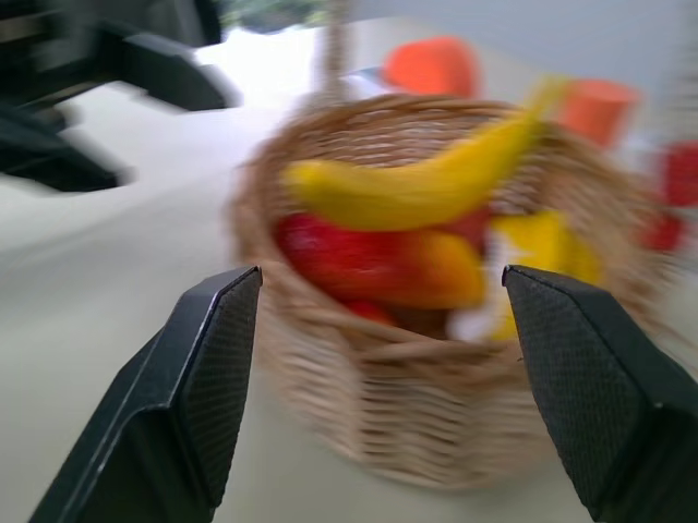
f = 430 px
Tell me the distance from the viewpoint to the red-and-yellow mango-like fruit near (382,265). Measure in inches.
approx. 7.8 in
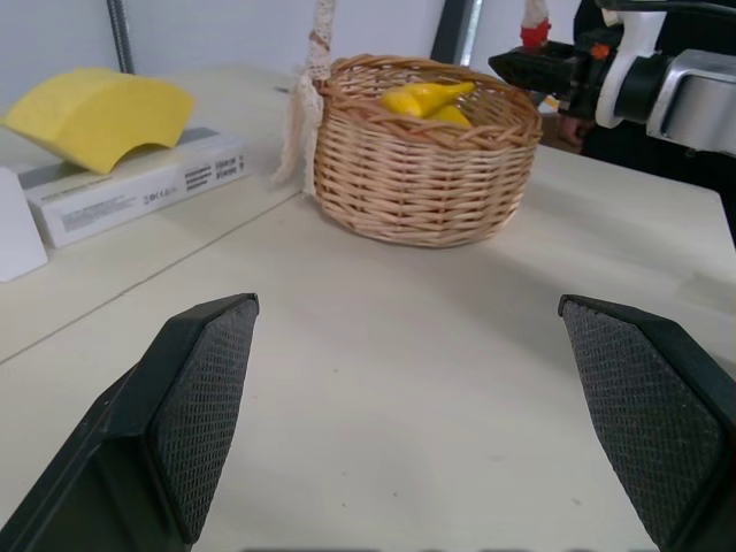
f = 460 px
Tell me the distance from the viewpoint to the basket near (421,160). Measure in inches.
approx. 12.9 in
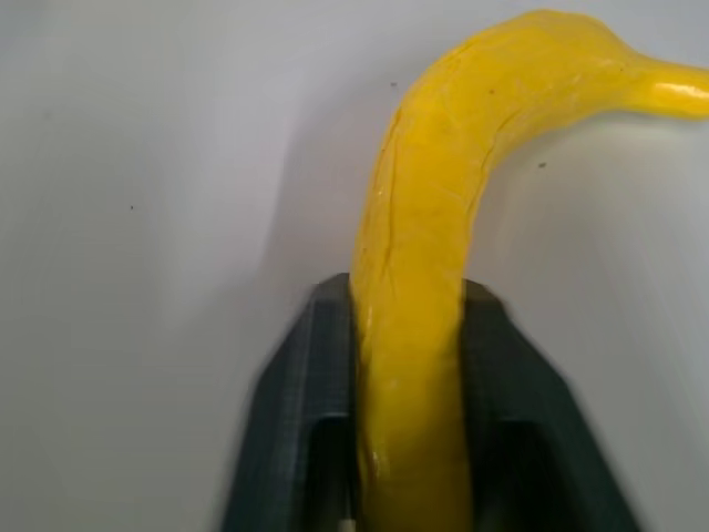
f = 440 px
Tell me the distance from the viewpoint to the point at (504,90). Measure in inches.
approx. 3.5 in
